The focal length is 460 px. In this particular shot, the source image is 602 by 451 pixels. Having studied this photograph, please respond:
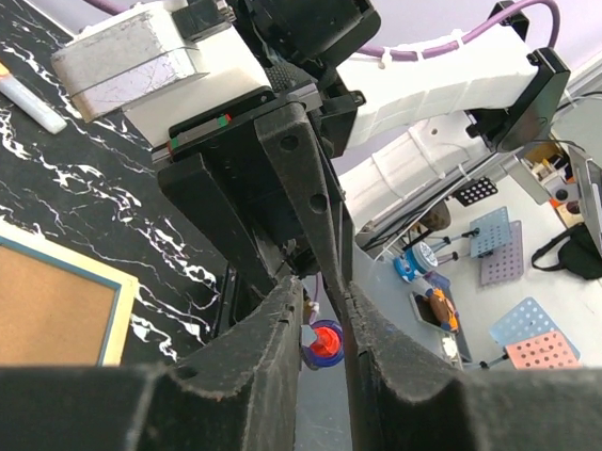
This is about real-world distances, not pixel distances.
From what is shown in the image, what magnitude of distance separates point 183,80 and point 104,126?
0.482m

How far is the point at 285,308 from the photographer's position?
0.113m

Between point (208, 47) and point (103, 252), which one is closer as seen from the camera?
point (208, 47)

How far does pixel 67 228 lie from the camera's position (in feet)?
1.538

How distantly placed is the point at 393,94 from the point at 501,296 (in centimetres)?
243.8

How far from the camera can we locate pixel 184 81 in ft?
0.541

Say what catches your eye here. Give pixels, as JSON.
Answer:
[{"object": "screwdriver", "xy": [327, 342]}]

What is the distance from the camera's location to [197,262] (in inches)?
22.38

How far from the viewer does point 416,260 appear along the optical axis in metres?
0.960

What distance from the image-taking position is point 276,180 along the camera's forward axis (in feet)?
0.756

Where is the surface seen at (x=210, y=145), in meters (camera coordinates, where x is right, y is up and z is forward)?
(-0.038, 0.034, 0.201)

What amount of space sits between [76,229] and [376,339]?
45.2cm

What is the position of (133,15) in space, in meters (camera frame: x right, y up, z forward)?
(-0.053, 0.067, 0.149)

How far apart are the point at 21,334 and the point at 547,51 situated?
491 millimetres

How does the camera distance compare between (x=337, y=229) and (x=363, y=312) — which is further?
(x=337, y=229)

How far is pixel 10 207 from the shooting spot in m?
0.439

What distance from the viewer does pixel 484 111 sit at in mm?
452
